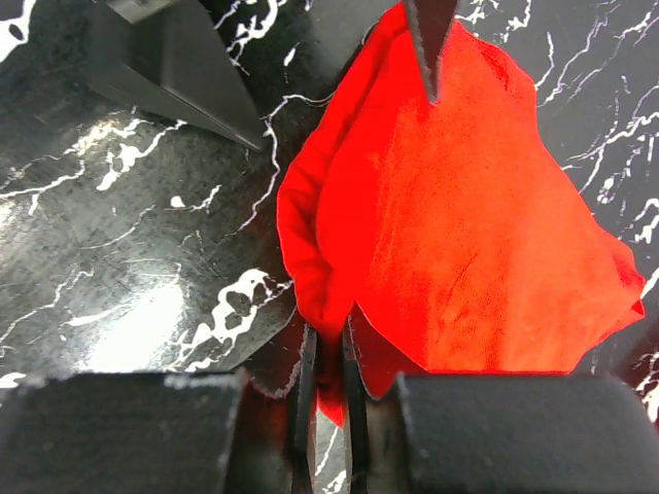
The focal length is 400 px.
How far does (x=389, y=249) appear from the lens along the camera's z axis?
0.20m

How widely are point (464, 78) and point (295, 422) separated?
0.19 meters

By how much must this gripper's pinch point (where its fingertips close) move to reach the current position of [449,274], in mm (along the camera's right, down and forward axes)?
(63, -7, 63)

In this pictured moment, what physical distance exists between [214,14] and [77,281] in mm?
147

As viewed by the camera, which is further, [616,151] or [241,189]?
[616,151]

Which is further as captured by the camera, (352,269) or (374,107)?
(374,107)

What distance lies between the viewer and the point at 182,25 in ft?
0.53

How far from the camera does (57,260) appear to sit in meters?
0.19

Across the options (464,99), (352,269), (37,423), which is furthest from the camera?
(464,99)

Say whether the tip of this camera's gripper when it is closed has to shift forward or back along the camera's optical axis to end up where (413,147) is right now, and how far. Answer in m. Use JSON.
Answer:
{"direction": "forward", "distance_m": 0.046}

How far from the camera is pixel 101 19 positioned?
0.15 m

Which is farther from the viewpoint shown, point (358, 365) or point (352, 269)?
point (352, 269)

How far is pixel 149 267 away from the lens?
0.20 meters

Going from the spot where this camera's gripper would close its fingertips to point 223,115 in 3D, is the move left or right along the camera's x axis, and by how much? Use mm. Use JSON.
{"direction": "left", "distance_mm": 48}

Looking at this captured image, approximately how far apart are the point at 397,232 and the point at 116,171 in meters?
0.14

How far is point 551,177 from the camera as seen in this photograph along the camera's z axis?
22.6 centimetres

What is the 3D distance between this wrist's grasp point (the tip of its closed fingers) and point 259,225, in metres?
0.09

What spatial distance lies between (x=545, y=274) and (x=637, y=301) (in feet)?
0.31

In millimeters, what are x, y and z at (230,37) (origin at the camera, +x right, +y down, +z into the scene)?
(-52, -107, 200)

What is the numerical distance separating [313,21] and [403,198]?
106 millimetres

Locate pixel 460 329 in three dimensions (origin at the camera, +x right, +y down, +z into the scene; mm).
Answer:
(68, 42, 215)

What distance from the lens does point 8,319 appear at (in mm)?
190

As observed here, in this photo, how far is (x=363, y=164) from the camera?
15.9 centimetres

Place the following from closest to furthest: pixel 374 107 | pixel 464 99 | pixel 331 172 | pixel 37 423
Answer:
pixel 37 423, pixel 331 172, pixel 374 107, pixel 464 99

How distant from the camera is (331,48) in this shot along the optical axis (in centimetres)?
21.5

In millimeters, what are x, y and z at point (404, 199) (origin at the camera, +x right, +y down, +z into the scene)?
(35, -26, 198)
